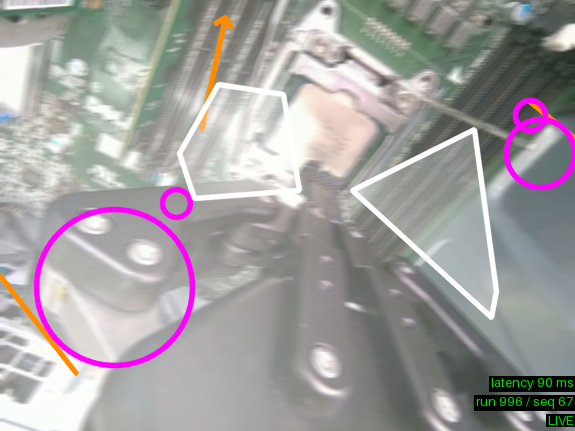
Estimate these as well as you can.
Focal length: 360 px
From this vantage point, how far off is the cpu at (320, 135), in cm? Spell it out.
Eighteen centimetres

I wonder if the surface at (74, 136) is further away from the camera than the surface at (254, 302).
Yep

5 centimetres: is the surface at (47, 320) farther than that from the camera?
Yep

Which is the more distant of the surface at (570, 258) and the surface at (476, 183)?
The surface at (476, 183)

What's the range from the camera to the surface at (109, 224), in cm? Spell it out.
Seven centimetres

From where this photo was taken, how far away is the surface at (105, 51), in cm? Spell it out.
Seventeen centimetres

